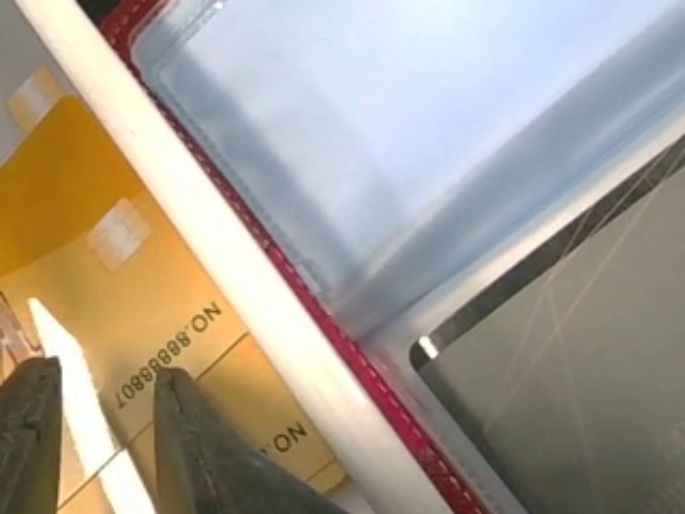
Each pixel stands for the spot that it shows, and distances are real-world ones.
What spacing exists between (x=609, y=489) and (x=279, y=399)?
4.8 cm

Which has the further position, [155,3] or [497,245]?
[155,3]

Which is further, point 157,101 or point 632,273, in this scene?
point 157,101

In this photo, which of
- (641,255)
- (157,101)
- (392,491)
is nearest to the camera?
(392,491)

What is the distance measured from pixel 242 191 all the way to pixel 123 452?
0.049m

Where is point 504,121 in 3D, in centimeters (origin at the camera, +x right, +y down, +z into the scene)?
(2.4, -2.1, 15.3)

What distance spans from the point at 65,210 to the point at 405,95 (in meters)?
0.060

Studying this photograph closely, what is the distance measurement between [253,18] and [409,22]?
0.090 feet

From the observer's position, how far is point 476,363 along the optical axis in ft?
0.494

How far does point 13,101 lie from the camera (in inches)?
6.39

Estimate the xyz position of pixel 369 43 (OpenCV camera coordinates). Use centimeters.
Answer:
(0.4, -3.5, 15.9)

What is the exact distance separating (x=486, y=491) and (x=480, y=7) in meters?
0.075

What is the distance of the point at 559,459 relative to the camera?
0.479 ft

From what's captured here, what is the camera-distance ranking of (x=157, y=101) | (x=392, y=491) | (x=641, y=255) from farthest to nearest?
1. (x=157, y=101)
2. (x=641, y=255)
3. (x=392, y=491)

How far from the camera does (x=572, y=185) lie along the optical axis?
0.492ft

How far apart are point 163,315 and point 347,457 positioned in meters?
0.042

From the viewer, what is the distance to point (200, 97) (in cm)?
16.7

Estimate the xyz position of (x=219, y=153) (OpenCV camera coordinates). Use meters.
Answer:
(-0.022, -0.018, 0.164)

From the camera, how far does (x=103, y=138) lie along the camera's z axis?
156mm

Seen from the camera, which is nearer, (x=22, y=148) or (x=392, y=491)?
(x=392, y=491)

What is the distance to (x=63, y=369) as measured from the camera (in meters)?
0.154

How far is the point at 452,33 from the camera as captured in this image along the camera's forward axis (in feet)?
0.512

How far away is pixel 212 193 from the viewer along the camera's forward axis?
132mm
